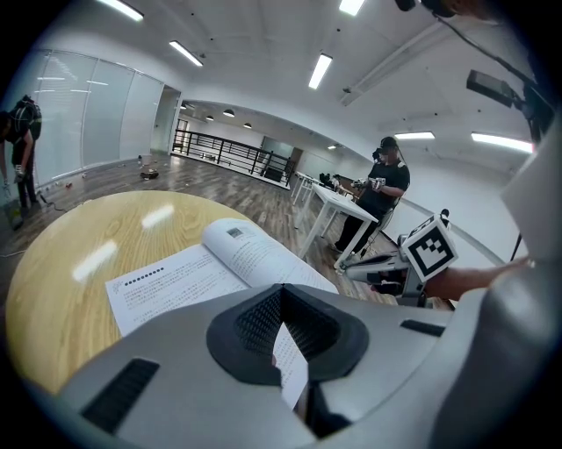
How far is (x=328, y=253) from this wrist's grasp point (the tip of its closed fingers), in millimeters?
1880

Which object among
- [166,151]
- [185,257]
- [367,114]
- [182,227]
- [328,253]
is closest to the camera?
[185,257]

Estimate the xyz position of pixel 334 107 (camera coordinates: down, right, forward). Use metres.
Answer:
(-3.650, 1.663, 3.269)

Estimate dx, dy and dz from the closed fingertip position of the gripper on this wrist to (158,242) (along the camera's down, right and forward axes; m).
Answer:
(-0.014, -0.242, 0.087)

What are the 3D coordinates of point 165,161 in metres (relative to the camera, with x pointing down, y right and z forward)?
(-1.704, -3.276, 2.840)

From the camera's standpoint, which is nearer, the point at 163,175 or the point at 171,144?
the point at 163,175

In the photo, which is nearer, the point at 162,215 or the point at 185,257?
the point at 185,257

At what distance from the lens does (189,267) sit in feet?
0.563

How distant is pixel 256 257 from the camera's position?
0.210 meters

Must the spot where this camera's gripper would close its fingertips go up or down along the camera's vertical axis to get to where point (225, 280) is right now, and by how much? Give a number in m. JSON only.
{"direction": "down", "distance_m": 0.035}

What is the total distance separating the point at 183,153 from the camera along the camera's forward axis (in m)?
3.977

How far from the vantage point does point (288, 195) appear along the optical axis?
12.796ft

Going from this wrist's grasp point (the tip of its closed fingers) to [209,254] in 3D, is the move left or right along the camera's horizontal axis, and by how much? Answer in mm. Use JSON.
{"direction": "left", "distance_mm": 134}

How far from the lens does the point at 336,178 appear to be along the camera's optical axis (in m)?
5.267

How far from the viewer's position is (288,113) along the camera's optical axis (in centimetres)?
344.2

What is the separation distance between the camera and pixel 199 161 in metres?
3.959

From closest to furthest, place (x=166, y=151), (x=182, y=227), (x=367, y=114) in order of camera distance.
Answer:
(x=182, y=227) → (x=367, y=114) → (x=166, y=151)

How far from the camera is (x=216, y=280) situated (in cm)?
17.6

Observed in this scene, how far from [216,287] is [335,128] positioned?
5.016 m

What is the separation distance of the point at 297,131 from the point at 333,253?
4818mm

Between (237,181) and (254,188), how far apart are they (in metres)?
0.475

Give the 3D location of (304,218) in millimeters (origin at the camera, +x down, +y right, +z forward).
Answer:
(-65, 454, 2644)

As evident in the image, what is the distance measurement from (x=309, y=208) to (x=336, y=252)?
1.750 meters

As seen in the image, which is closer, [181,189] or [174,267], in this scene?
[174,267]

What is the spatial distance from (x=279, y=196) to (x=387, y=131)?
178.70 inches

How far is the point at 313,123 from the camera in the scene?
11.719 feet

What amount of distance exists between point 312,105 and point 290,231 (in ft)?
13.350
